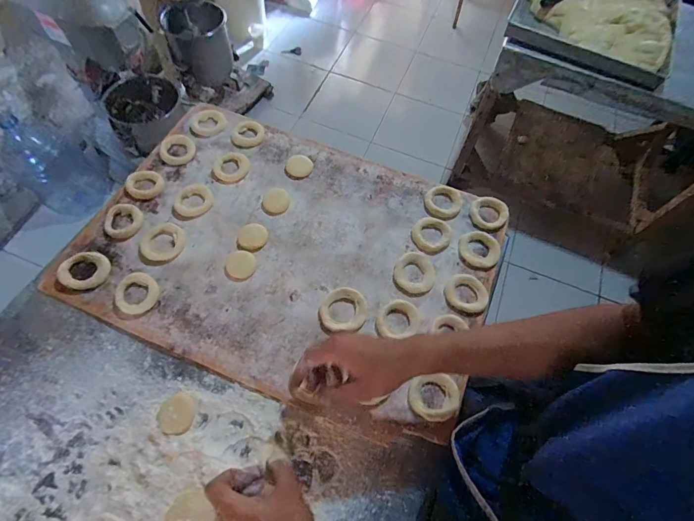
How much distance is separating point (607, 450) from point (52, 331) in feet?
2.154

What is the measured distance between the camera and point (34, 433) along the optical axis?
0.468m

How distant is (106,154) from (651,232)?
7.735 ft

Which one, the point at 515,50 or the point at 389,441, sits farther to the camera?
the point at 515,50

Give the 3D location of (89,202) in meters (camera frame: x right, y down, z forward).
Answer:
(-1.165, -0.264, 1.701)

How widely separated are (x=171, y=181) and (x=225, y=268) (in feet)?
0.644

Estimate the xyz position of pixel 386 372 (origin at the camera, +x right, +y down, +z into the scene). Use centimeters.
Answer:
(4.2, 12.0, 40.2)

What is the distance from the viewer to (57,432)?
47.0 centimetres

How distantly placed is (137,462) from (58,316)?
24.0 cm

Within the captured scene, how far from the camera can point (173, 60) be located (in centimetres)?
174.7

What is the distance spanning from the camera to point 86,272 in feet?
1.796

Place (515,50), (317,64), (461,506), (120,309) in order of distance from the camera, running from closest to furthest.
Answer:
(461,506) → (120,309) → (515,50) → (317,64)

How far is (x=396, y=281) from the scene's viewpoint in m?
0.570

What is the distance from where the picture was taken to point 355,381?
0.402 meters

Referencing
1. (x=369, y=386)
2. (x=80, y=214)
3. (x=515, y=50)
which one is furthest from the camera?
(x=80, y=214)

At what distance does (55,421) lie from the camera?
476mm

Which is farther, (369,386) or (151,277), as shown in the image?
(151,277)

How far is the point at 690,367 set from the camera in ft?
0.800

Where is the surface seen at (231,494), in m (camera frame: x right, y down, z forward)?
(-0.112, 0.228, 0.365)

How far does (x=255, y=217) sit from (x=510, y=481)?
0.488 m

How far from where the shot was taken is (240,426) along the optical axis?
482 mm

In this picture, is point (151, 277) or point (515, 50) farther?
point (515, 50)

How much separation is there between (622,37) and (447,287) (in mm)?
1157
